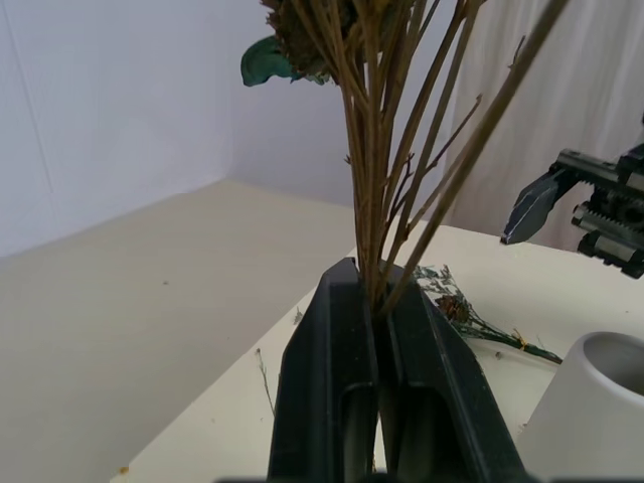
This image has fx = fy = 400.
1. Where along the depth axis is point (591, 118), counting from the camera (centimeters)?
around 123.7 cm
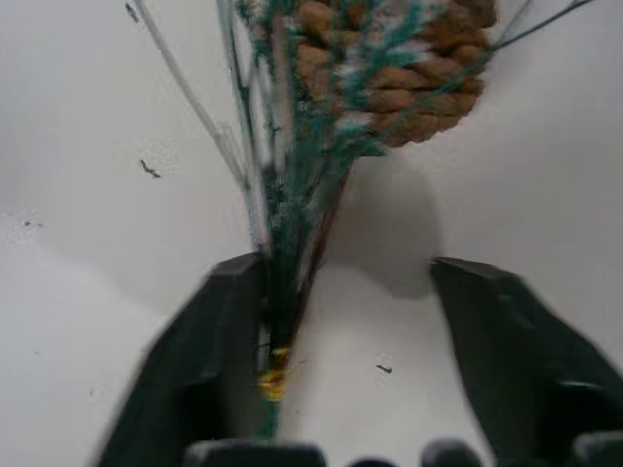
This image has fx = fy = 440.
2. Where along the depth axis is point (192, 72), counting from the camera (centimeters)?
around 10.3 cm
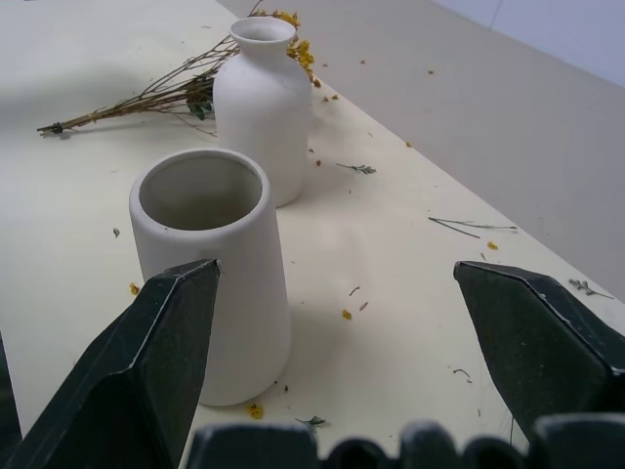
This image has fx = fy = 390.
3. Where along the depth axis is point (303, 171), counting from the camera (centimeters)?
around 33.6 cm
